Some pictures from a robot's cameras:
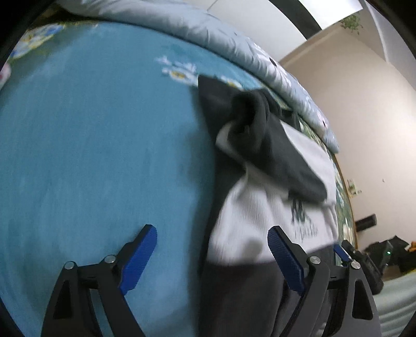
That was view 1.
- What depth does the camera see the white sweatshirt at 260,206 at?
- The depth is 14.6 centimetres.
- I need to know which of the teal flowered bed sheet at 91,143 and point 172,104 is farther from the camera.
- Point 172,104 is the more distant one.
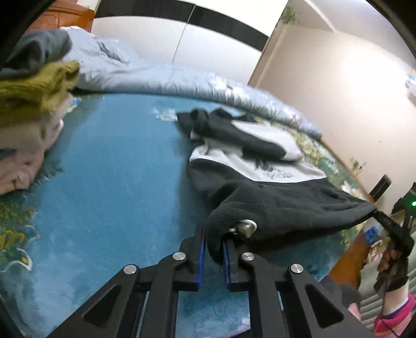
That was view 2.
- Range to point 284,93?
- I'd estimate 249.0 centimetres.
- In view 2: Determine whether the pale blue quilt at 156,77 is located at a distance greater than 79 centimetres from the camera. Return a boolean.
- False
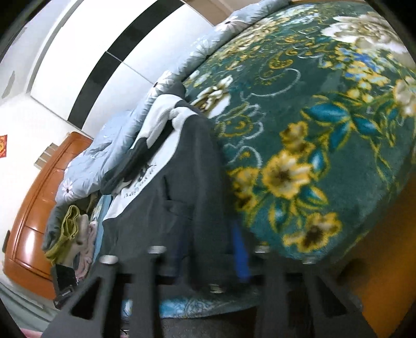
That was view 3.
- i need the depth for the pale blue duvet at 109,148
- About 87.7 centimetres from the camera.
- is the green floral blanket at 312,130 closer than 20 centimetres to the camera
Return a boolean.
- True
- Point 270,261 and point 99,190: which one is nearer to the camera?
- Looks like point 270,261.
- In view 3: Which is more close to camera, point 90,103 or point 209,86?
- Pretty sure it's point 209,86.
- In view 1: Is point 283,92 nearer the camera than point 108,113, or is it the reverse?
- I'd say point 108,113.
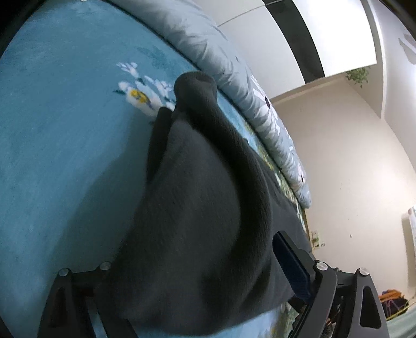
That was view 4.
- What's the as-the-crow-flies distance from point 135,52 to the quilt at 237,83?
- My estimate is 26.5 centimetres.
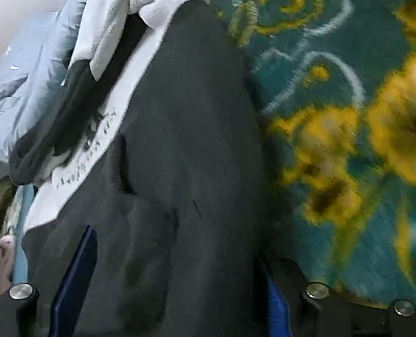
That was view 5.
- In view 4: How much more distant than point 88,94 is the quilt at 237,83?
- Roughly 26.5 centimetres farther from the camera.
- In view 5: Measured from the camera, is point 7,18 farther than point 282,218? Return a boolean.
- True
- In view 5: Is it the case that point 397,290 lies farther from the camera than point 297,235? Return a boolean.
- False
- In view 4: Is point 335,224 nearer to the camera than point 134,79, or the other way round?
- Point 134,79 is closer to the camera.
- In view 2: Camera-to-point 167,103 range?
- Close to 50.1 centimetres.
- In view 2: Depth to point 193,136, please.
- 32.6 centimetres from the camera.
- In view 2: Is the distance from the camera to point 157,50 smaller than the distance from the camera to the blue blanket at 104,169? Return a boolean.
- False
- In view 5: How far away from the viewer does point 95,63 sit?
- Roughly 27.0 centimetres from the viewpoint.
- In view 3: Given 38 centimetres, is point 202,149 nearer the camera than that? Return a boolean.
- True
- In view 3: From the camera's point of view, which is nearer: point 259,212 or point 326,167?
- Looks like point 326,167.
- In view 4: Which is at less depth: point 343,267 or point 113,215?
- point 113,215
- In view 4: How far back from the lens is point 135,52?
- It's roughly 18.2 centimetres from the lens.
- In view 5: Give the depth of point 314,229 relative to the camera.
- Point 314,229 sits about 10.2 centimetres away.
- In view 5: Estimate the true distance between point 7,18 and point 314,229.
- Straight line: 213.6 centimetres.
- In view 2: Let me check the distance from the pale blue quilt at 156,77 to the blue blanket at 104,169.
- The distance is about 50.8 centimetres.
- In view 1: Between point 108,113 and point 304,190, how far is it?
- About 25.3 centimetres, straight-line.
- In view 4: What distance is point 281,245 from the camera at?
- Its depth is about 8.7 centimetres.
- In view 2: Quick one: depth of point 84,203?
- 16.5 centimetres.
